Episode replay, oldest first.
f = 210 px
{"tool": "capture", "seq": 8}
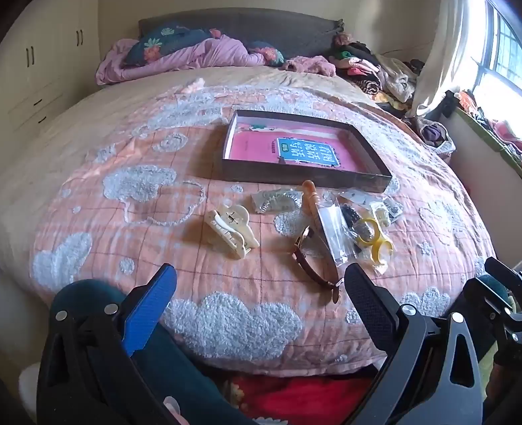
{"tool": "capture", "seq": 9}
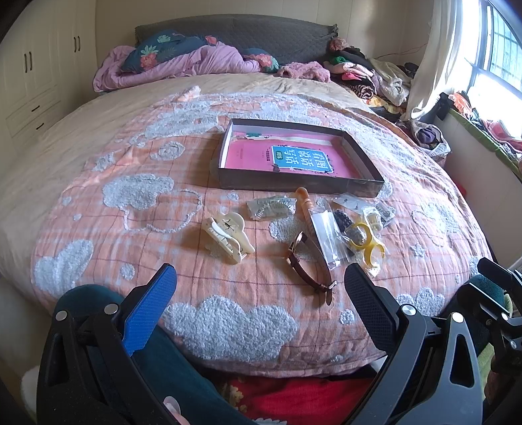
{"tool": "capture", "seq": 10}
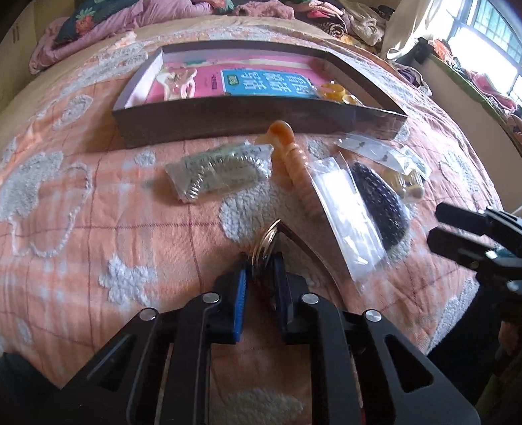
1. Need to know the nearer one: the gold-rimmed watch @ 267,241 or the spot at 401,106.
gold-rimmed watch @ 267,241
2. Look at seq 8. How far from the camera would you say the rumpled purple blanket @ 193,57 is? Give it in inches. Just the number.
44.3
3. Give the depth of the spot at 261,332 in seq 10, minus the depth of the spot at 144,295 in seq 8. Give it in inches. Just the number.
1.0
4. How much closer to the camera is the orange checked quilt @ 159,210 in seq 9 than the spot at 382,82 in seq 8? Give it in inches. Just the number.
39.8
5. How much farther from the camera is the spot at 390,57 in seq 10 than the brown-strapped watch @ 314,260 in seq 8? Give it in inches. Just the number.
31.4
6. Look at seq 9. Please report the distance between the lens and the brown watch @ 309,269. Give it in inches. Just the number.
9.8
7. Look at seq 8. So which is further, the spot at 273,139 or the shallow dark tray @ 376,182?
spot at 273,139
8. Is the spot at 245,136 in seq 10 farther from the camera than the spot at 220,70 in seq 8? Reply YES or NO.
NO.
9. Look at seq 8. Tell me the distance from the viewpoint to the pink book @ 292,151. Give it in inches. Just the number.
15.4
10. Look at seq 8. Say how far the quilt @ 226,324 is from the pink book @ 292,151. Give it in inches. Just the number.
12.9
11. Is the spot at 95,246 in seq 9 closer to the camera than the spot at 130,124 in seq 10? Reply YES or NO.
NO.
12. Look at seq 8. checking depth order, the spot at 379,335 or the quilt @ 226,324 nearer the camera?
spot at 379,335
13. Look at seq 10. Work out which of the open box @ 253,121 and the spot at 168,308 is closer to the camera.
spot at 168,308
